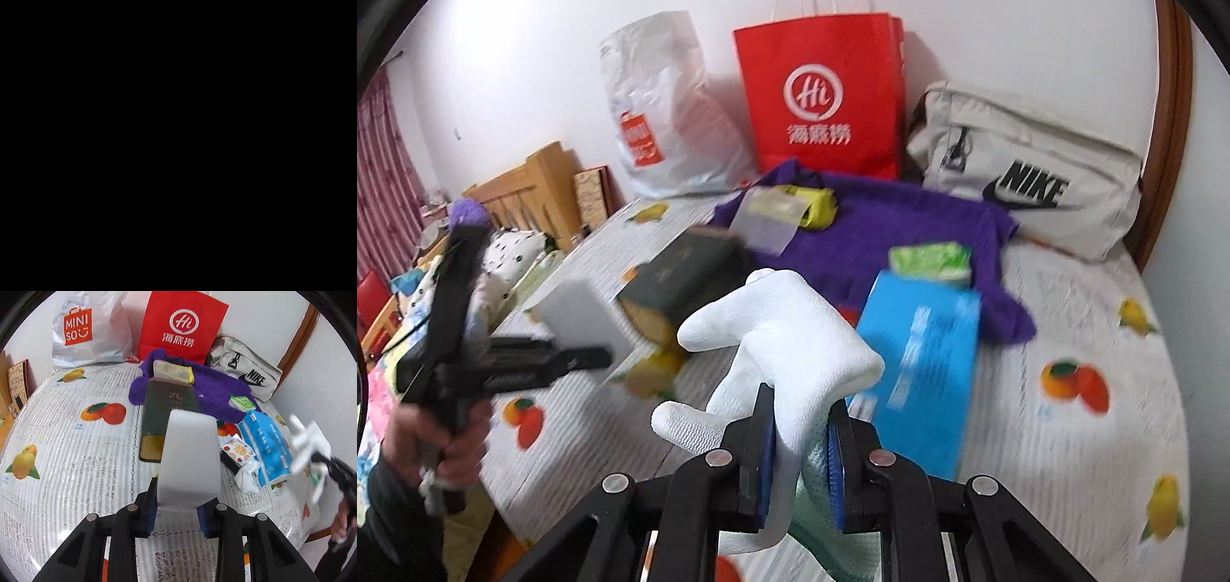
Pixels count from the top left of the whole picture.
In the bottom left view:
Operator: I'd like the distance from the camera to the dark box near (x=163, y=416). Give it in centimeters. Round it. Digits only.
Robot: 15
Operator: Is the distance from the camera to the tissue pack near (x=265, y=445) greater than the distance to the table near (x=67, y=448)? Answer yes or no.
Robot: Yes
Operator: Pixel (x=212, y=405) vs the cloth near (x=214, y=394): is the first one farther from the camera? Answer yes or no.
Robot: No
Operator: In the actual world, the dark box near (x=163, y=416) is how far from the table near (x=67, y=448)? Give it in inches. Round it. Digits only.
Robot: 6
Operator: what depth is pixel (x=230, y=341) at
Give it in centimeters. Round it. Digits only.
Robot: 34
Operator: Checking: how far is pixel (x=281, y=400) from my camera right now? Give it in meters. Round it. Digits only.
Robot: 0.58
